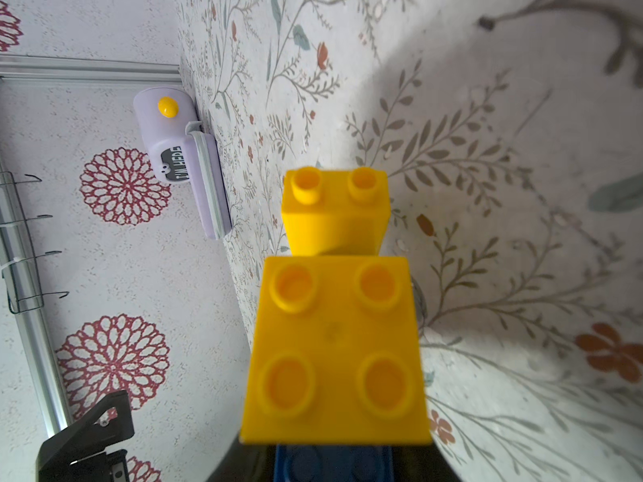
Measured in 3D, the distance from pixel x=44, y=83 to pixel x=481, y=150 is 84 centimetres.
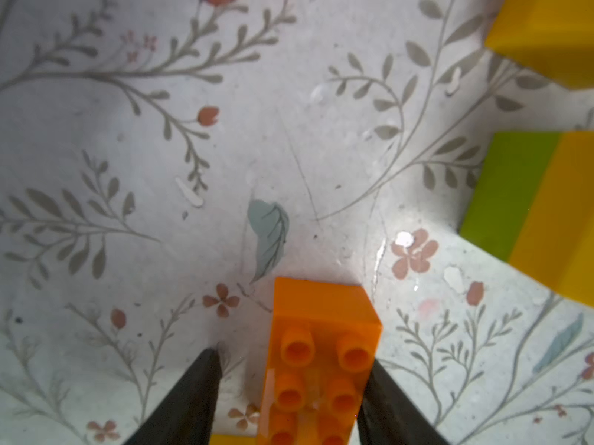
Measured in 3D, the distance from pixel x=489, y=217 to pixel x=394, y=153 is 3 centimetres.
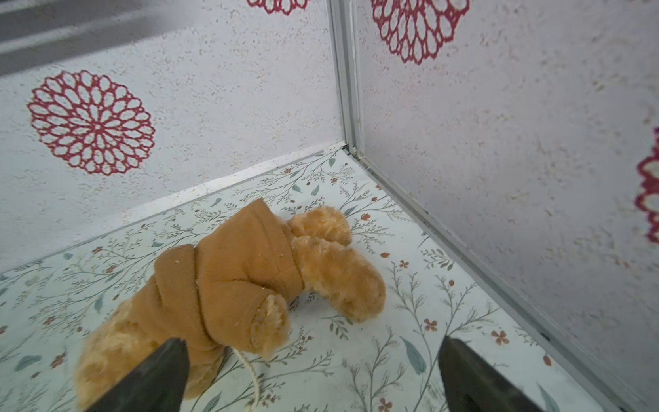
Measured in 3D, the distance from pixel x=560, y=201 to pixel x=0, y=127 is 75 centimetres.
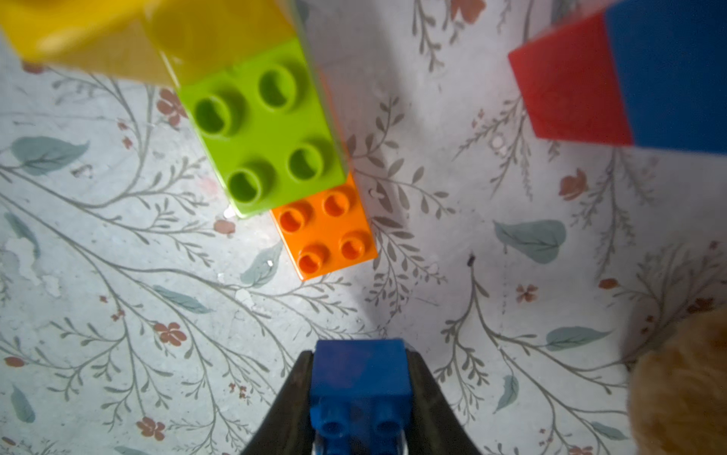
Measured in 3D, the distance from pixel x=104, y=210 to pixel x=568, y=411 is 26 centimetres.
